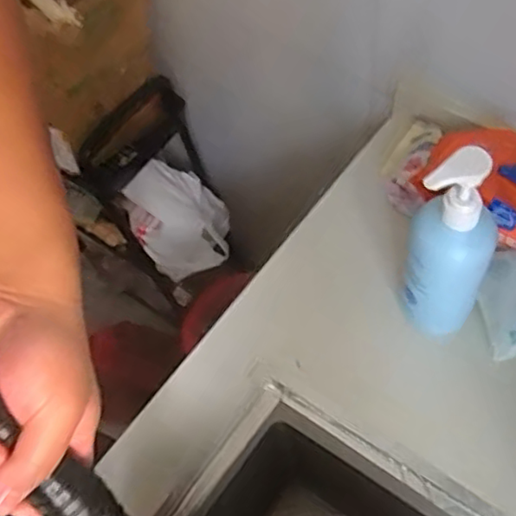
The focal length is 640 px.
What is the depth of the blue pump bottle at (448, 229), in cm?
54.4
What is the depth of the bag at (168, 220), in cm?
107.8
